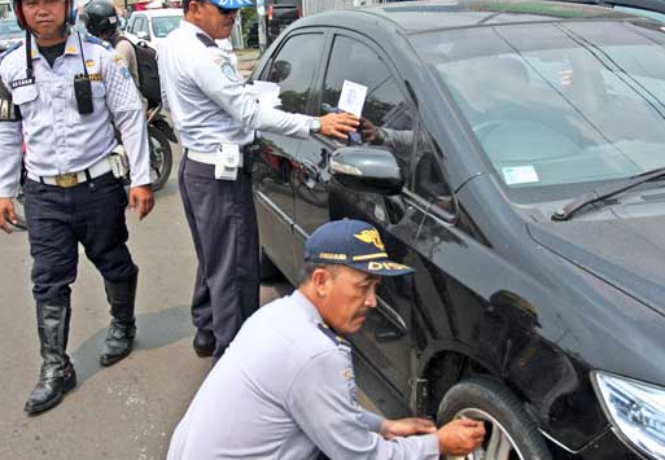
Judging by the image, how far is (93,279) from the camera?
545 centimetres

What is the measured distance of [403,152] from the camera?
2.80 meters

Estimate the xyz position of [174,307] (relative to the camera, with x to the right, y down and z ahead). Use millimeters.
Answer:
(-995, 489, 4855)

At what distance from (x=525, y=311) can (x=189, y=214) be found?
6.81 ft

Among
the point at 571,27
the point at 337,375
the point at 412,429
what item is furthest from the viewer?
the point at 571,27

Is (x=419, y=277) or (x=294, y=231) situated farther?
(x=294, y=231)

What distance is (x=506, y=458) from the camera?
2.19 metres

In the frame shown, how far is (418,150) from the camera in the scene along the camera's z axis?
106 inches

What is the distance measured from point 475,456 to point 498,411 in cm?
29

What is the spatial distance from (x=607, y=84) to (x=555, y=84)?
207 millimetres

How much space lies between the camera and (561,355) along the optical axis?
1930mm

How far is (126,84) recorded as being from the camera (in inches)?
145

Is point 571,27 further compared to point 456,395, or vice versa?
point 571,27

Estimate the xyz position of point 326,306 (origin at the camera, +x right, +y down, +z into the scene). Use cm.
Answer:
(-2, 19, 198)

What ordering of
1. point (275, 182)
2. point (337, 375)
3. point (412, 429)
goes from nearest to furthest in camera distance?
point (337, 375) < point (412, 429) < point (275, 182)

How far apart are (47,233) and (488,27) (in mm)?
2185

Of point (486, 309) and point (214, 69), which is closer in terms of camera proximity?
point (486, 309)

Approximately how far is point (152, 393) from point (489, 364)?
6.88 ft

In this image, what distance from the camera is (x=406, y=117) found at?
2.81 m

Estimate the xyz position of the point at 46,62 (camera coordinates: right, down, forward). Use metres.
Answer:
(-1.30, -0.76, 3.46)

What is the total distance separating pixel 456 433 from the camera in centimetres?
215

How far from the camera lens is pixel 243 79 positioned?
3360mm

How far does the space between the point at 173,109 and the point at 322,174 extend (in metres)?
0.78
